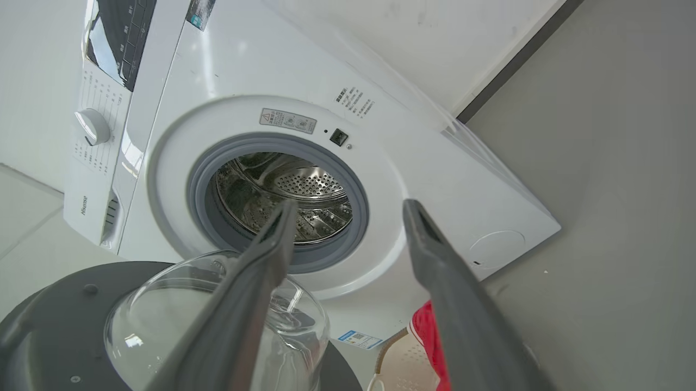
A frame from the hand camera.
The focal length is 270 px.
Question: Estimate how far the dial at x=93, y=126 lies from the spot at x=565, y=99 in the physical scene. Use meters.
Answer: 1.008 m

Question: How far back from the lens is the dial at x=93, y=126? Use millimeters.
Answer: 399 mm

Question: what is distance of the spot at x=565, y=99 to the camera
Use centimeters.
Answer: 67.5 cm

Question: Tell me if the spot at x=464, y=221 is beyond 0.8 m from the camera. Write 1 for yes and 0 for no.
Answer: 0

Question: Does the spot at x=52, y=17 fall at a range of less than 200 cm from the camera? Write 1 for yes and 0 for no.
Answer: 1

